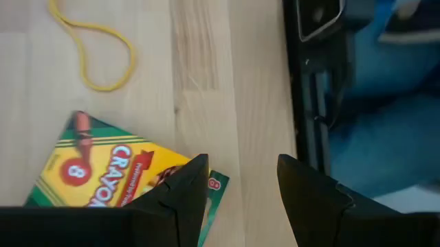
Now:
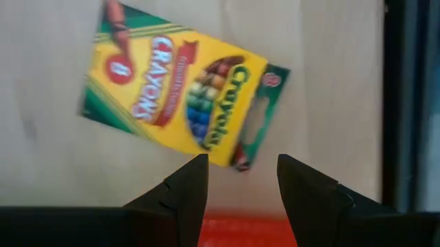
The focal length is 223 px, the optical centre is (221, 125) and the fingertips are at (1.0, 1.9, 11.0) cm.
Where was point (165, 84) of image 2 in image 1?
[119, 186]
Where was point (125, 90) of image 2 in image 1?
[78, 191]
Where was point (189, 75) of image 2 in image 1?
[143, 179]
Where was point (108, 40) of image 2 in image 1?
[70, 145]
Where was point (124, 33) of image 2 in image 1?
[88, 141]
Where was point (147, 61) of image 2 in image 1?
[105, 165]
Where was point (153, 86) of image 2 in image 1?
[107, 189]
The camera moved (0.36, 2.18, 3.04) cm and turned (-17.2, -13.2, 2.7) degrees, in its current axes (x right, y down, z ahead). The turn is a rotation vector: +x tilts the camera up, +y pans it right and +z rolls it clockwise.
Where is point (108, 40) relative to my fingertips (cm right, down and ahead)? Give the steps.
Same point in image 1: (70, 145)
Lens distortion: small
Without the rotation = (70, 145) rotated by (17.2, 13.2, -2.7) degrees = (134, 84)
Disparity in y = 84 - 40 = 44 px
Pixels from centre = 84 - 125 = -41 px
Depth = (focal length · move down - pixels from centre · move ahead) / disparity = (223 · 2.18 - (-41) · 3.04) / 44 = (486.14 - (-124.64)) / 44 = 610.78 / 44 = 13.9 cm
Right of the camera ≈ -7.2 cm
Down from the camera ≈ -5.4 cm
Offset = (right, down, depth) - fingertips = (-7.2, -5.4, 13.9) - (1.0, 1.9, 11.0) = (-8.2, -7.3, 2.9) cm
If I closed now, would that point be between the fingertips? no
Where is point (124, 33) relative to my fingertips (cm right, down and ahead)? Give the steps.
Same point in image 1: (88, 141)
Lens distortion: small
Without the rotation = (88, 141) rotated by (17.2, 13.2, -2.7) degrees = (148, 79)
Disparity in y = 79 - 33 = 46 px
Pixels from centre = 79 - 125 = -46 px
Depth = (focal length · move down - pixels from centre · move ahead) / disparity = (223 · 2.18 - (-46) · 3.04) / 46 = (486.14 - (-139.84)) / 46 = 625.98 / 46 = 13.6 cm
Right of the camera = (x - centre x) · depth / focal length = (124 - 221) · 13.6 / 223 = -5.9 cm
Down from the camera = (y - centre y) · depth / focal length = (33 - 125) · 13.6 / 223 = -5.6 cm
Offset = (right, down, depth) - fingertips = (-5.9, -5.6, 13.6) - (1.0, 1.9, 11.0) = (-6.9, -7.5, 2.6) cm
If I closed now, would that point be between the fingertips? no
